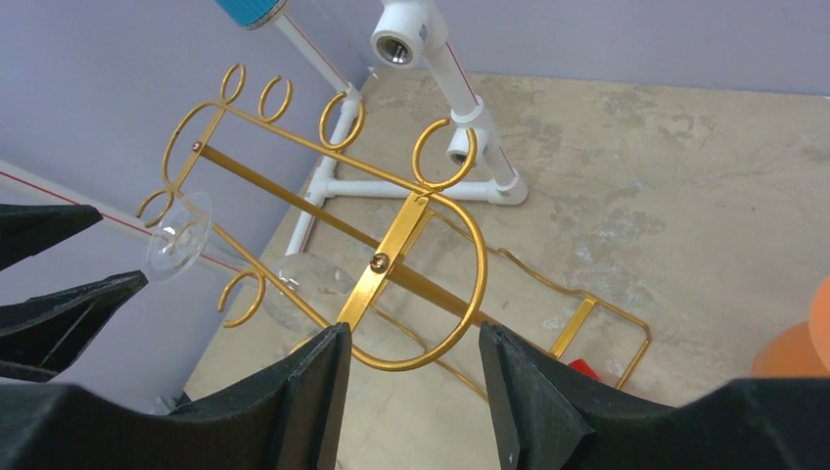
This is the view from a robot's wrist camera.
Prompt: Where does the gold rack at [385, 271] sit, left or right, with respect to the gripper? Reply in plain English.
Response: From what I can see, left.

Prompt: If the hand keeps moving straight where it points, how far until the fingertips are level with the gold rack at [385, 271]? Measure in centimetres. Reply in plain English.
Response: 3.8 cm in the pointing direction.

